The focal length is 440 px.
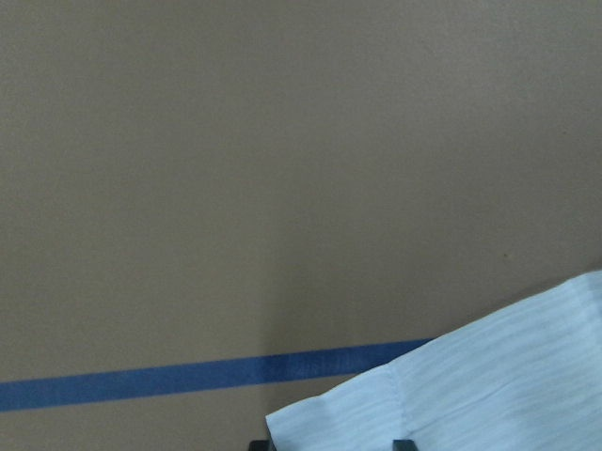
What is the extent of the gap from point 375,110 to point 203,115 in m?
0.07

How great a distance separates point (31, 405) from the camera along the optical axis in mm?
155

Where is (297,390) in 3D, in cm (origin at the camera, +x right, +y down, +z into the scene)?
(-0.1, 6.1, 16.4)

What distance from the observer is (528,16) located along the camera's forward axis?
0.617ft

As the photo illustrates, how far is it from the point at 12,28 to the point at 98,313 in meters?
0.11

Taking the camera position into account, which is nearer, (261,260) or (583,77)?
(261,260)

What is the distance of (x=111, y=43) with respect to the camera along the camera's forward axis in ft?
0.55

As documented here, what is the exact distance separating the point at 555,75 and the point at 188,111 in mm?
155

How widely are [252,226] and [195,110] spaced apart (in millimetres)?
51

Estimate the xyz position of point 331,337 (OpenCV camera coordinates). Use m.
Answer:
(0.012, 0.042, 0.167)

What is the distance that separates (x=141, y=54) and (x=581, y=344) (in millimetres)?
208

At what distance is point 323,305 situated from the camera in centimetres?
16.8

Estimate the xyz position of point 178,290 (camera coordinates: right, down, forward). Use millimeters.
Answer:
(-46, 23, 163)

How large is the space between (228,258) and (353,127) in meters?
0.07

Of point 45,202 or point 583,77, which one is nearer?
point 45,202

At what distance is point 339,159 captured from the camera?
174 mm

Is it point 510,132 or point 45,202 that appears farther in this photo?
point 510,132

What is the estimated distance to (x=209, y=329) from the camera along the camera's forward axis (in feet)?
0.54

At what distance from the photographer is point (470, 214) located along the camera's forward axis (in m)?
0.18

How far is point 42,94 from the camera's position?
16.4 cm

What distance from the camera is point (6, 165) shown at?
16.1 centimetres
